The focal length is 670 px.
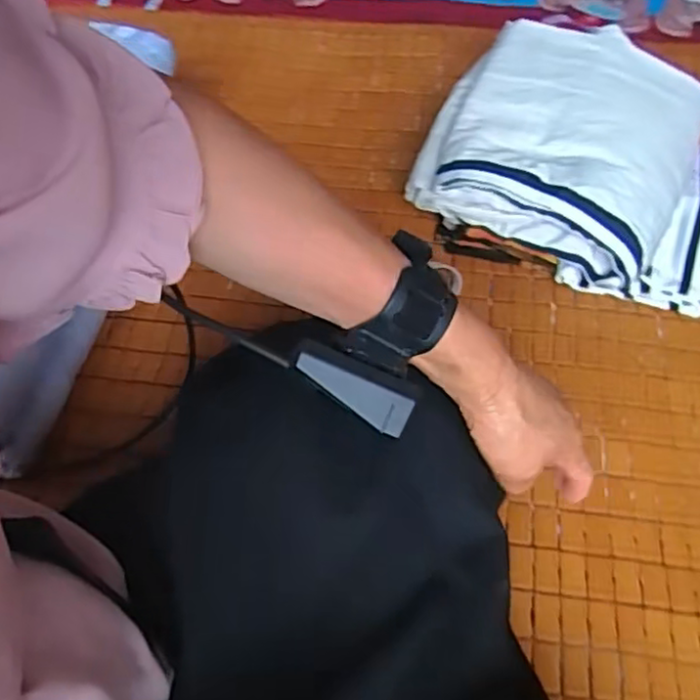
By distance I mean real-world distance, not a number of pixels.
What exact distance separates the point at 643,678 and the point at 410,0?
0.875m

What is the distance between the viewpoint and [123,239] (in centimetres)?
28.8

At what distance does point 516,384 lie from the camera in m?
0.374

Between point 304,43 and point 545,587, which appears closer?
point 545,587

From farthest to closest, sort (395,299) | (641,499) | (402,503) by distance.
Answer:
(641,499)
(402,503)
(395,299)

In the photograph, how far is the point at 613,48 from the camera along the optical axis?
0.720 metres

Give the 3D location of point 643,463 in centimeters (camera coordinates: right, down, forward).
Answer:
(25.0, 9.7, 56.6)

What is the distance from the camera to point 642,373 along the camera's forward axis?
616 millimetres

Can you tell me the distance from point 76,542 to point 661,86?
0.674 m

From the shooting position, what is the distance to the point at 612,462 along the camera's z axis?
1.858 ft

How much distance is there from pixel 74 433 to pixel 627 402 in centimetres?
48.9

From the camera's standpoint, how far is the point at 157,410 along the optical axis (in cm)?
59.8

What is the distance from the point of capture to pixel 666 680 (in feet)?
1.531

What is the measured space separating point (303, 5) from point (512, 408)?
81.6cm

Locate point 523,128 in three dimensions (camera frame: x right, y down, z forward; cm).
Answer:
(16.9, -21.5, 65.9)

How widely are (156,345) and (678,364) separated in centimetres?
49.1

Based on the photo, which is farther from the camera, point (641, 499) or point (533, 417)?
point (641, 499)

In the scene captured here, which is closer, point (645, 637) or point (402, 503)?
point (402, 503)

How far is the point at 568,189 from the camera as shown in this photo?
0.596m

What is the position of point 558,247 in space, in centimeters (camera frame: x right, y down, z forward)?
(19.7, -9.6, 63.4)

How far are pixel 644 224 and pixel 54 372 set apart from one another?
1.726ft

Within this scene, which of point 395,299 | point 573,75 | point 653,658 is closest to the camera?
point 395,299

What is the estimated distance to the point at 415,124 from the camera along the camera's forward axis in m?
0.820
